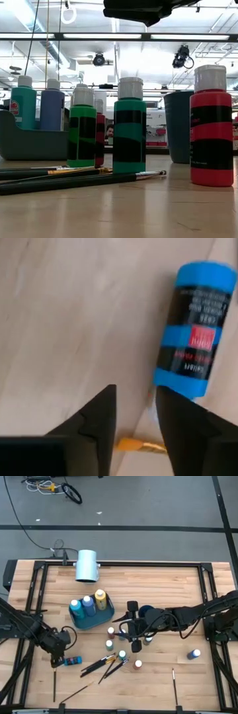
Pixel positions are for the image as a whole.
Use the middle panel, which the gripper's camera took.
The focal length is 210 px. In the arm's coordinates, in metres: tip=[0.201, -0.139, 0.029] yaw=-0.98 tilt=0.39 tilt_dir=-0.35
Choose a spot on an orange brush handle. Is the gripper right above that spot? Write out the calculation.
Orange brush handle: at (139, 446)
Spot straight below the gripper: (116, 380)
Gap right in the picture ≈ 0.018 m
Gap up in the picture ≈ -0.049 m
Picture right, in the arm's axes = (cos(yaw), sin(yaw)) = (cos(-0.98), sin(-0.98)) = (0.557, -0.830)
Picture up, in the arm's axes = (-sin(yaw), cos(yaw)) = (0.830, 0.557)
Move = gap right * picture right + gap up * picture up = 0.018 * (0.557, -0.830) + (-0.049) * (0.830, 0.557) = (-0.031, -0.042) m
Target = tip + move = (0.201, -0.139) + (-0.031, -0.042) = (0.170, -0.181) m
Distance to move = sqrt((-0.031)^2 + (-0.042)^2) = 0.052 m
Lined up (within 0.02 m)? 0.052 >= 0.02, so no
